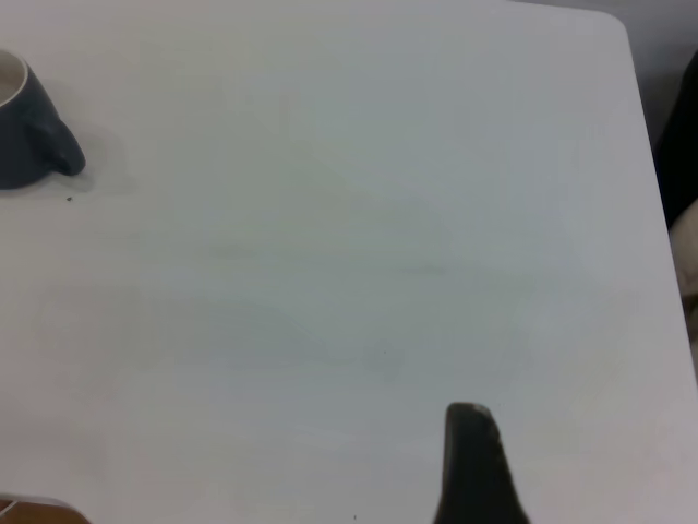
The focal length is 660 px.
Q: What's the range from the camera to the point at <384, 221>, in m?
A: 0.567 m
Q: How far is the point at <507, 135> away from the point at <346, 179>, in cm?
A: 16.2 cm
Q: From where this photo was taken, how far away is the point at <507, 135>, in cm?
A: 62.5 cm
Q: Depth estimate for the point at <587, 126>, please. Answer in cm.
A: 63.7 cm
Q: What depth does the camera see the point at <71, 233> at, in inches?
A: 21.4 in
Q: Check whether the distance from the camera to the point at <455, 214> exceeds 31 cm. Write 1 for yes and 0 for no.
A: 1
